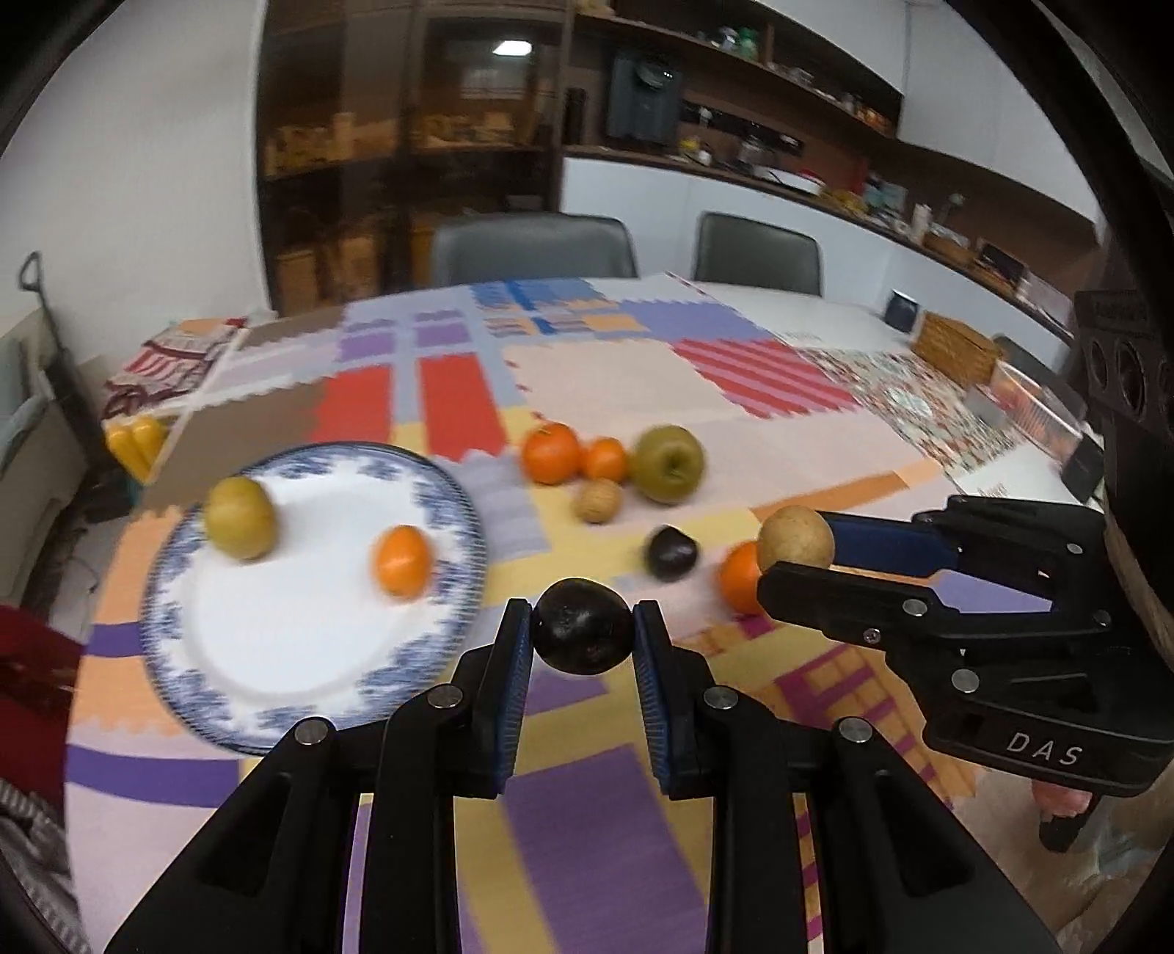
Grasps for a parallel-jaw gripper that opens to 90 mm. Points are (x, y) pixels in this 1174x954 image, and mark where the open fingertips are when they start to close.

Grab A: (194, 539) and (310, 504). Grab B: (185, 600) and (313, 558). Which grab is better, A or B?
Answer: A

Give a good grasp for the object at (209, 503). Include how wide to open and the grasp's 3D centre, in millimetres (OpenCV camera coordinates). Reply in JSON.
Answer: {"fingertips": [[202, 563], [292, 503]], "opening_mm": 70, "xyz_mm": [-197, 20, 211]}

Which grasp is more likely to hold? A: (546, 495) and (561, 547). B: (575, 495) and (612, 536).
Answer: B

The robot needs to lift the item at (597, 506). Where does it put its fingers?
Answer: [[572, 491], [630, 533]]

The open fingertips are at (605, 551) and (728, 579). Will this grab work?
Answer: No

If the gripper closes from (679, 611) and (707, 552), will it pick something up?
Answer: No

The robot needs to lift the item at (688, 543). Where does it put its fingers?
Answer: [[659, 521], [678, 615]]

